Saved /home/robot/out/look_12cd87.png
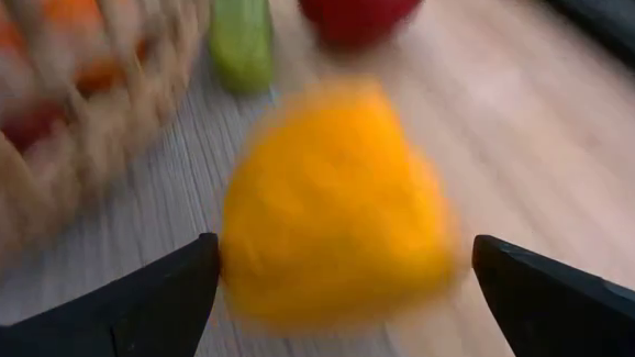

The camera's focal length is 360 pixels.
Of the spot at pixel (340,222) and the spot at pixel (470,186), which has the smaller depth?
spot at pixel (340,222)

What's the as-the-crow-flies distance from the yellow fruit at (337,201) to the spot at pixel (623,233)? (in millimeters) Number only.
167

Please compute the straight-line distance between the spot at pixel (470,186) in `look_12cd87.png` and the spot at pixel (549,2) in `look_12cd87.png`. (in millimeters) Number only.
197

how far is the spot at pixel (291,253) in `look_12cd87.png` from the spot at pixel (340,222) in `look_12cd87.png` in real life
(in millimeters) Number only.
15

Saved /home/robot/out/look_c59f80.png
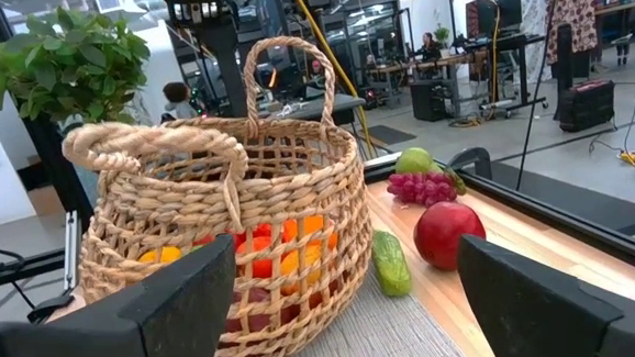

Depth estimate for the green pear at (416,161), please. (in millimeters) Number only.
664

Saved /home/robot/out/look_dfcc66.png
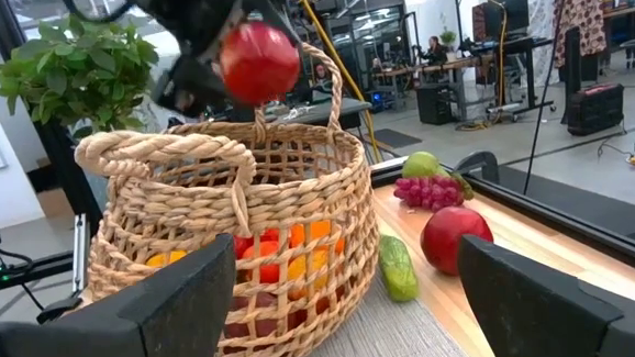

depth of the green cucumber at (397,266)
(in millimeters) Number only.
404

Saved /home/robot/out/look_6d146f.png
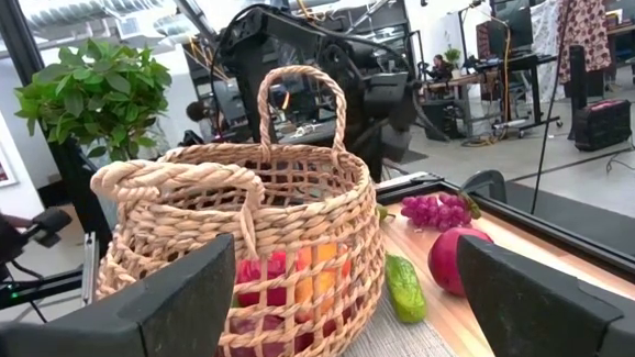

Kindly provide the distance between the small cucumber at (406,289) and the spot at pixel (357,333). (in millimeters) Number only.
120

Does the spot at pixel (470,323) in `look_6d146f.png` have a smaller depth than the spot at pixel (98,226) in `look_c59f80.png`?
no

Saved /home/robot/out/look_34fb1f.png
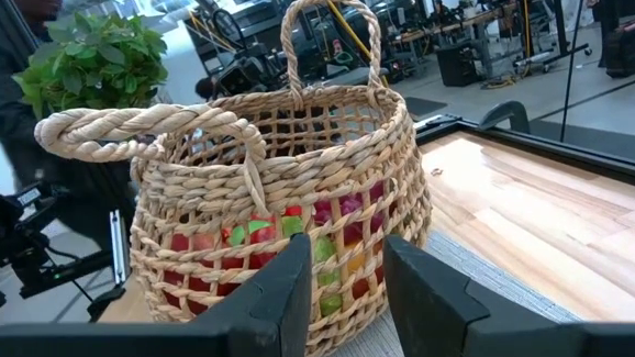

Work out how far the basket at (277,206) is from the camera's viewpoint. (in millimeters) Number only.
207

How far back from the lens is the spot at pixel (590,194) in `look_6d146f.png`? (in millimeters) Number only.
2512

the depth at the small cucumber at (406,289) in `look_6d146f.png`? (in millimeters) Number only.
399

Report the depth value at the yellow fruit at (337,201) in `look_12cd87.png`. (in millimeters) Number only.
86

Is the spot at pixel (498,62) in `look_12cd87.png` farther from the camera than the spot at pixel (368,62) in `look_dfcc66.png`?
no

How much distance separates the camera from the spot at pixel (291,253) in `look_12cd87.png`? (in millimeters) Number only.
87

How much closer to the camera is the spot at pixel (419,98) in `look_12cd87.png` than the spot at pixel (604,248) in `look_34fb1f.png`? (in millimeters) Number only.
97

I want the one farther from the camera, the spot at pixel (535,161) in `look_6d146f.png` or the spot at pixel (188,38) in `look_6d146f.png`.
spot at pixel (188,38) in `look_6d146f.png`

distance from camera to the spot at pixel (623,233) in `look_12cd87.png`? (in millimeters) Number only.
170

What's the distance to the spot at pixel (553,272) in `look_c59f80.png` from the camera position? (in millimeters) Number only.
77

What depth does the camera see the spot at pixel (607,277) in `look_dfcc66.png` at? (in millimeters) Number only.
362

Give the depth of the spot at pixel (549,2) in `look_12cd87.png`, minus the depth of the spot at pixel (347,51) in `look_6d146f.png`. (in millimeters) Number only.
-245

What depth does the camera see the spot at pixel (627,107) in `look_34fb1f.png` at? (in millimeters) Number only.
2582

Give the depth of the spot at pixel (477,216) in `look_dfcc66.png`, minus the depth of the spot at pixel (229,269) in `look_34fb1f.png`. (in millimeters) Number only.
202

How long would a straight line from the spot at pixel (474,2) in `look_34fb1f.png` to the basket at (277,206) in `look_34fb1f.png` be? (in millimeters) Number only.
5424

